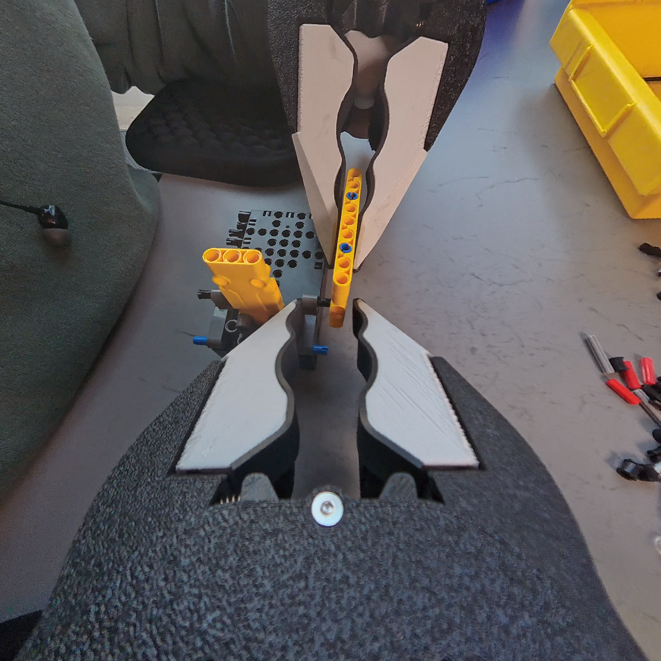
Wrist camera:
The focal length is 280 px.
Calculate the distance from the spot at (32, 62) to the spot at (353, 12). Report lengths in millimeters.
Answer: approximately 166 millimeters
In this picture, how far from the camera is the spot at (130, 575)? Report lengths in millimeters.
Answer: approximately 43 millimeters
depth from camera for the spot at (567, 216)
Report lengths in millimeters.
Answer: approximately 212 millimeters
